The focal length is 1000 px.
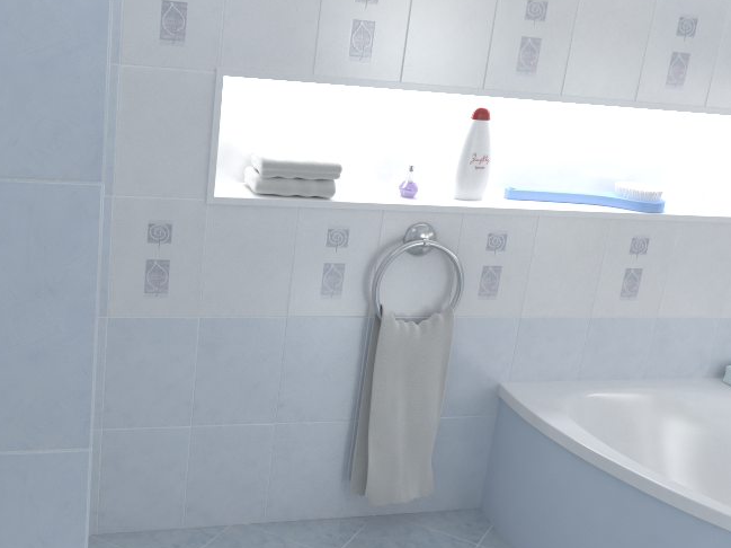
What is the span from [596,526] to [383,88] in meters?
1.34

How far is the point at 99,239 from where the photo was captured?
113cm

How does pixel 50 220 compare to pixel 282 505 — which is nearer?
pixel 50 220

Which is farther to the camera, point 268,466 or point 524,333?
point 524,333

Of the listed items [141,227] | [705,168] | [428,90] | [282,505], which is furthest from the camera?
[705,168]

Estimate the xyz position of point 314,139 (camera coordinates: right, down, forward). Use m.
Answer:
(-0.15, -0.39, 2.92)

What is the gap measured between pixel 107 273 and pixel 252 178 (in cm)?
48

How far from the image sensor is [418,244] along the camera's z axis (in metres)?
2.87

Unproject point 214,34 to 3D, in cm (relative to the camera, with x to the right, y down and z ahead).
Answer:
(-38, -61, 253)

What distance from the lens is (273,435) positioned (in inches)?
116

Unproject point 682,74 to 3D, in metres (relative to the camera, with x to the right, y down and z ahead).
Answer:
(0.94, -0.59, 3.08)

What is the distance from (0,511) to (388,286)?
72.2 inches

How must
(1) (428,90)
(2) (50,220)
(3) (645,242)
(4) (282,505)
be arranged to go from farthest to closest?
(3) (645,242)
(4) (282,505)
(1) (428,90)
(2) (50,220)

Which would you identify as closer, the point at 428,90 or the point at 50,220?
the point at 50,220

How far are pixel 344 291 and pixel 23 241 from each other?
1.81m

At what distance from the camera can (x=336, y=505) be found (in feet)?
10.1

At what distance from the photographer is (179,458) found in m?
2.85

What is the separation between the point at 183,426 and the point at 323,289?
0.56 metres

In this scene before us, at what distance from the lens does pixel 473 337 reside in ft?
10.1

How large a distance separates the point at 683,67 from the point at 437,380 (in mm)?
1183

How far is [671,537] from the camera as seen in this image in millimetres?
2617

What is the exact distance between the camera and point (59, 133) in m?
1.08

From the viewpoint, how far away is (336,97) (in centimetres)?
290
